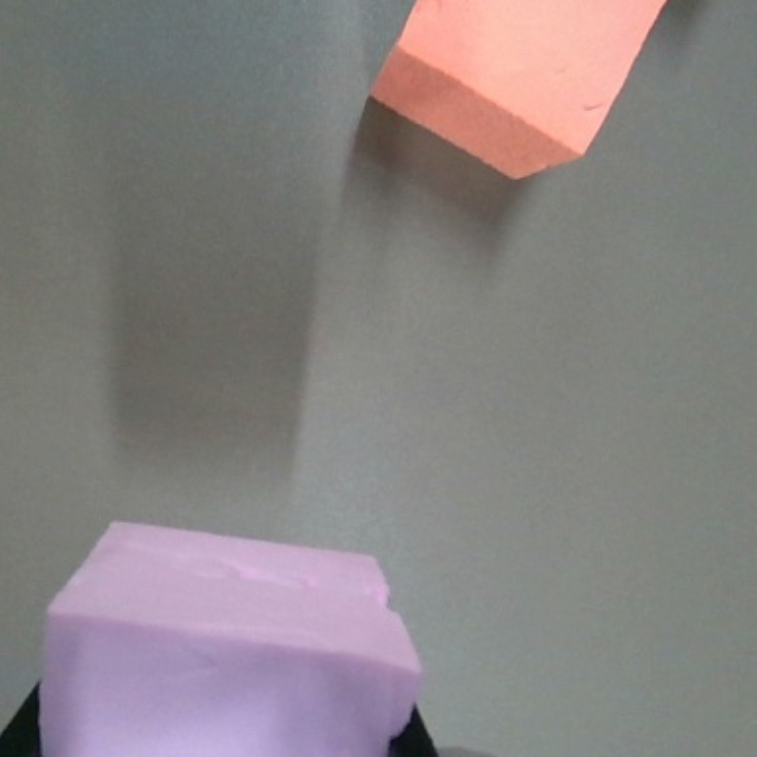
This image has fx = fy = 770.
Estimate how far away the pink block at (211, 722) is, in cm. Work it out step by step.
Actual size ≈ 5.8 cm
Opposite edges: (42, 711), (394, 734)
Size in pixels = √((394 - 42)² + (734 - 711)²) = 353 px
Distance = focal length × actual size / size in pixels = 770 × 5.8 / 353 = 12.7 cm
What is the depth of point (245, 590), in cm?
14.3
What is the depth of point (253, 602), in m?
0.14
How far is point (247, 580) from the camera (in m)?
0.15
